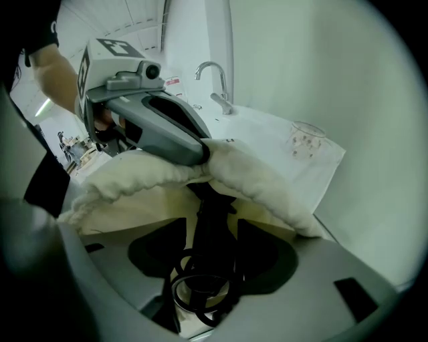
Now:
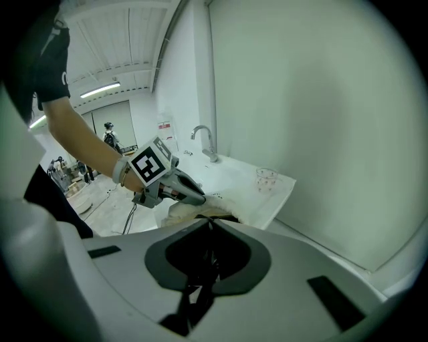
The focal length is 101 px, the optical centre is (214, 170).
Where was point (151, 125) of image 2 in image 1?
hidden
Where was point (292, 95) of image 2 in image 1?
out of view
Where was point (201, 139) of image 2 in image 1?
[213, 89]
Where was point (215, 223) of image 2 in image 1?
on the gripper
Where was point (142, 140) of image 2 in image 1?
hidden
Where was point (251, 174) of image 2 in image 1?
[279, 130]
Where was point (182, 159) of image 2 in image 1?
hidden
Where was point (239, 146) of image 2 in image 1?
[263, 97]
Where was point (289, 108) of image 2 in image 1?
out of view
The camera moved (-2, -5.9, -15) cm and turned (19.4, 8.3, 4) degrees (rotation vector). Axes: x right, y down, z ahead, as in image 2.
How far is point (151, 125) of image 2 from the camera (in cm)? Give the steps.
Match in image 1: hidden, so can't triangulate
Estimated depth ≈ 375.3 cm
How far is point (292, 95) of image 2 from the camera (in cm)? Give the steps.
Match in image 1: out of view, so can't triangulate
Estimated depth ≈ 34.9 cm
